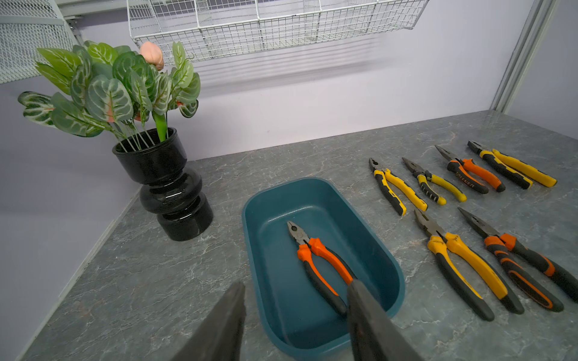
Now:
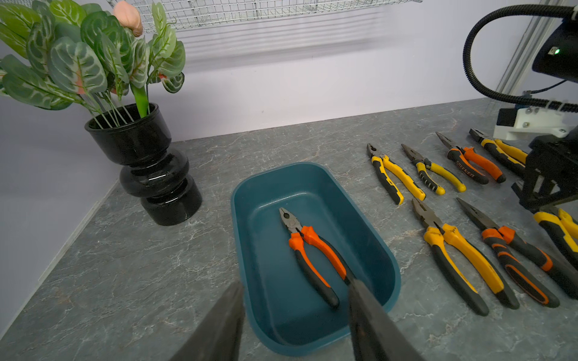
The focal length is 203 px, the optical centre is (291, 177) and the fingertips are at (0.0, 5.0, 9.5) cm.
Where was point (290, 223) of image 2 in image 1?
[298, 235]
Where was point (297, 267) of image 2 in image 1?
[306, 277]
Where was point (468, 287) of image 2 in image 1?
[473, 293]
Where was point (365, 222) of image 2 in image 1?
[369, 232]
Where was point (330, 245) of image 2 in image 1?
[337, 256]
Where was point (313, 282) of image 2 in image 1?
[322, 292]
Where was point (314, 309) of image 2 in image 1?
[324, 317]
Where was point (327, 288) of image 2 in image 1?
[335, 297]
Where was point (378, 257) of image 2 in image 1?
[383, 266]
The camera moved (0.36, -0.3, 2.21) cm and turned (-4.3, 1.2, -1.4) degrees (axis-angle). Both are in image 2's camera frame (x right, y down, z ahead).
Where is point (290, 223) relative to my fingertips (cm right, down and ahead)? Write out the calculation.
Same point in image 1: (298, 235)
Lens distortion: small
With the camera's turn undone = (298, 235) rotated by (4.3, -1.2, 1.4) degrees = (292, 219)
Disparity in y = 219 − 223 = -4 px, too small to triangulate
Depth ≈ 32.8 cm
Right of the camera ≈ -0.1 cm
Down from the camera ≈ 6.9 cm
From the fingertips = (right, down, depth) − fingertips = (-0.1, 6.9, 32.8) − (0.0, 5.0, 9.5) = (-0.1, 1.9, 23.3) cm
Would closing now pinch that exact spot? no
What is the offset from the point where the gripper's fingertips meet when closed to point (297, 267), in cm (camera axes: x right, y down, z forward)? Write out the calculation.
Same point in image 1: (306, 277)
Lens distortion: small
With the camera's turn undone = (306, 277) rotated by (4.3, -1.2, 1.4) degrees = (299, 259)
Disparity in y = 259 − 267 = -8 px, too small to triangulate
Depth ≈ 29.1 cm
Right of the camera ≈ 0.9 cm
Down from the camera ≈ 12.0 cm
From the fingertips = (right, down, depth) − fingertips = (0.9, 12.0, 29.1) − (0.0, 5.0, 9.5) = (0.9, 7.0, 19.6) cm
Would closing now pinch that exact spot? no
